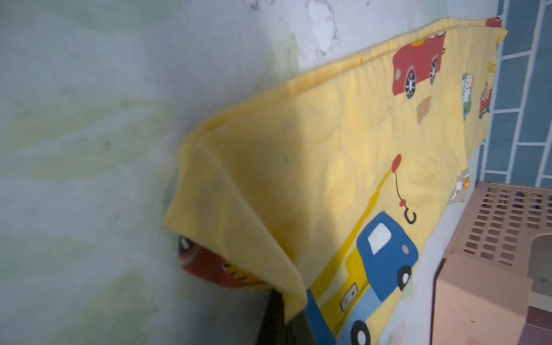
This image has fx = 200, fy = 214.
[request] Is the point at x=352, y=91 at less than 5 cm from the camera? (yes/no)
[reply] no
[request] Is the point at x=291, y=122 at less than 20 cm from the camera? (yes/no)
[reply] yes
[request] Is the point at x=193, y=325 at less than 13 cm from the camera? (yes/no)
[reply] yes
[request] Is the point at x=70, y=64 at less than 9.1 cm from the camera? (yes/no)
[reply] yes
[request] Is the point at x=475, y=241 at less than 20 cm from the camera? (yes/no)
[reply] no
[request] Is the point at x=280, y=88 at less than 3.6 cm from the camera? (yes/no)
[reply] no
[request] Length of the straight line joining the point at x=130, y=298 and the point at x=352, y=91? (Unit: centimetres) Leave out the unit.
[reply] 12.6
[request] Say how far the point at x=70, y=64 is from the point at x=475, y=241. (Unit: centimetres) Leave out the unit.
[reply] 50.5
